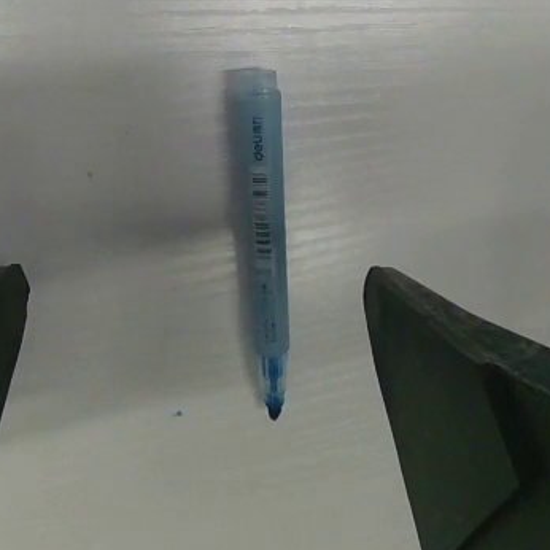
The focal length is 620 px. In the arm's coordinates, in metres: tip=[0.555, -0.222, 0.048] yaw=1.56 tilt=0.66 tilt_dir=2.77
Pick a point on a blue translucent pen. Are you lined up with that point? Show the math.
Blue translucent pen: pixel (255, 92)
Where the gripper would land if lowered vertically: (176, 249)
Offset right in the image ≈ 0.021 m
Offset up in the image ≈ 0.041 m
Image right, in the arm's axes = (cos(yaw), sin(yaw)) = (cos(1.56), sin(1.56)) = (0.011, 1.000)
Image up, in the arm's axes = (-sin(yaw), cos(yaw)) = (-1.000, 0.011)
Move = offset right × image right + offset up × image up = 0.021 × (0.011, 1.000) + 0.041 × (-1.000, 0.011) = (-0.041, 0.021) m
Goal = tip + move = (0.555, -0.222) + (-0.041, 0.021) = (0.514, -0.201) m
Length of the move = √((-0.041)² + 0.021²) = 0.046 m
Lined up (within 0.02 m)? 0.046 ≥ 0.02, so no
